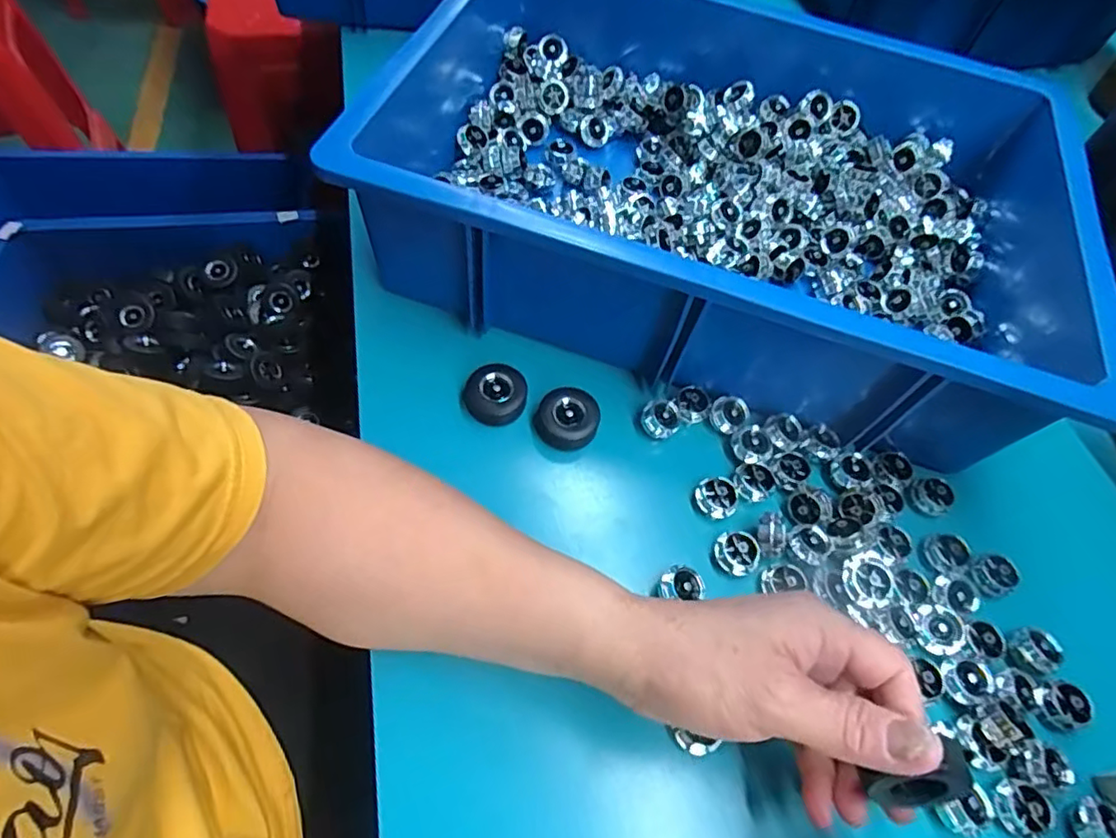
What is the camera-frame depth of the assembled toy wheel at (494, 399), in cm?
38.4
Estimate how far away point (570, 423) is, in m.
0.373
